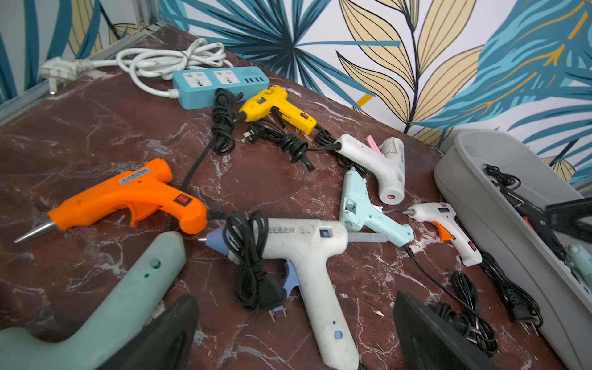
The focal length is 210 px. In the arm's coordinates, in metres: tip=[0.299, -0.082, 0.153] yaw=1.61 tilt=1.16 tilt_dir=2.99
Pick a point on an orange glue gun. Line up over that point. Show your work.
Orange glue gun: pixel (138, 190)
Spot straight below the gripper: (239, 329)
Offset right in the image ≈ -0.122 m
Offset up in the image ≈ 0.106 m
Image right, in the arm's axes = (cos(yaw), sin(yaw)) = (cos(1.61), sin(1.61)) = (-0.039, 0.999)
Image up, in the arm's axes = (-sin(yaw), cos(yaw)) = (-0.999, -0.039)
Move = offset right · image right + offset up · image up = -0.122 · (-0.039, 0.999) + 0.106 · (-0.999, -0.039) = (-0.101, -0.126) m
Goal = tip + move = (0.299, -0.082) + (-0.101, -0.126) = (0.198, -0.208) m
Length of the move = √((-0.101)² + (-0.126)²) = 0.161 m
Already lined up (within 0.02 m)? 0.161 ≥ 0.02, so no
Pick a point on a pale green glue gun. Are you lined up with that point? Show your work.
Pale green glue gun: pixel (360, 213)
Spot straight below the gripper: (239, 329)
Offset right in the image ≈ 0.150 m
Offset up in the image ≈ 0.133 m
Image right, in the arm's axes = (cos(yaw), sin(yaw)) = (cos(1.61), sin(1.61)) = (-0.039, 0.999)
Image up, in the arm's axes = (-sin(yaw), cos(yaw)) = (-0.999, -0.039)
Move = offset right · image right + offset up · image up = 0.150 · (-0.039, 0.999) + 0.133 · (-0.999, -0.039) = (-0.139, 0.145) m
Goal = tip + move = (0.299, -0.082) + (-0.139, 0.145) = (0.160, 0.063) m
Length of the move = √((-0.139)² + 0.145²) = 0.201 m
Lined up (within 0.02 m)? 0.201 ≥ 0.02, so no
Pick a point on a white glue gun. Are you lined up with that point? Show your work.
White glue gun: pixel (438, 213)
Spot straight below the gripper: (239, 329)
Offset right in the image ≈ 0.319 m
Offset up in the image ≈ 0.164 m
Image right, in the arm's axes = (cos(yaw), sin(yaw)) = (cos(1.61), sin(1.61)) = (-0.039, 0.999)
Image up, in the arm's axes = (-sin(yaw), cos(yaw)) = (-0.999, -0.039)
Move = offset right · image right + offset up · image up = 0.319 · (-0.039, 0.999) + 0.164 · (-0.999, -0.039) = (-0.176, 0.312) m
Goal = tip + move = (0.299, -0.082) + (-0.176, 0.312) = (0.123, 0.230) m
Length of the move = √((-0.176)² + 0.312²) = 0.358 m
Lined up (within 0.02 m)? 0.358 ≥ 0.02, so no
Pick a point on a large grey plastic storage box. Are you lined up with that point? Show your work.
Large grey plastic storage box: pixel (500, 233)
Spot straight below the gripper: (239, 329)
Offset right in the image ≈ 0.395 m
Offset up in the image ≈ 0.127 m
Image right, in the arm's axes = (cos(yaw), sin(yaw)) = (cos(1.61), sin(1.61)) = (-0.039, 0.999)
Image up, in the arm's axes = (-sin(yaw), cos(yaw)) = (-0.999, -0.039)
Move = offset right · image right + offset up · image up = 0.395 · (-0.039, 0.999) + 0.127 · (-0.999, -0.039) = (-0.142, 0.390) m
Goal = tip + move = (0.299, -0.082) + (-0.142, 0.390) = (0.157, 0.308) m
Length of the move = √((-0.142)² + 0.390²) = 0.415 m
Lined up (within 0.02 m)? 0.415 ≥ 0.02, so no
